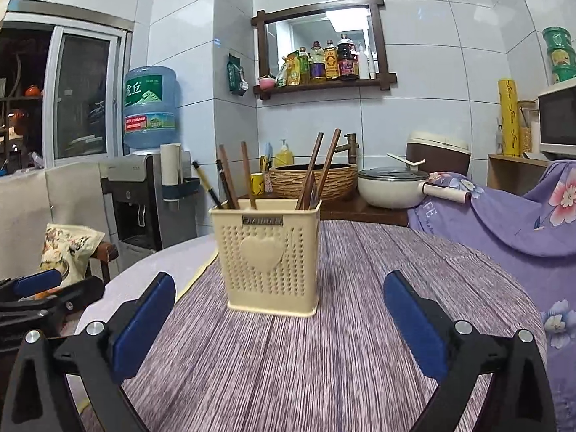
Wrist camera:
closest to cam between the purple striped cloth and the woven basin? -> purple striped cloth
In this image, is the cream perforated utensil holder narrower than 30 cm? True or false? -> True.
